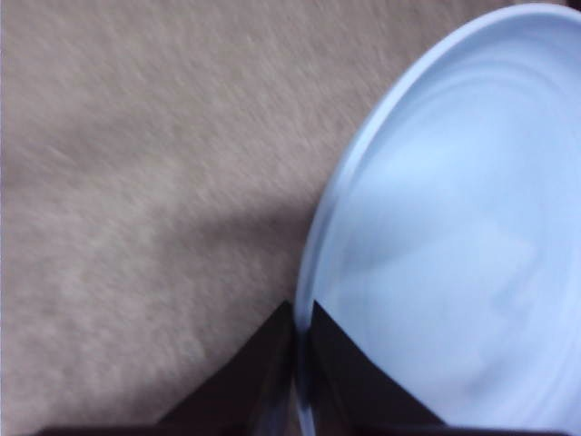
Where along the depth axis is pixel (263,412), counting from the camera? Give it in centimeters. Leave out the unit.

7.6

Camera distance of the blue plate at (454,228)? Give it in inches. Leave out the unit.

5.5

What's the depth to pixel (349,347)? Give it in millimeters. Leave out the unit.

91

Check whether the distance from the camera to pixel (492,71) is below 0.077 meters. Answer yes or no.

no

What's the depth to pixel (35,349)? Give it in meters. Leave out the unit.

0.124

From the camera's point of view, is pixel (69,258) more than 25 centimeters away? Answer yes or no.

no

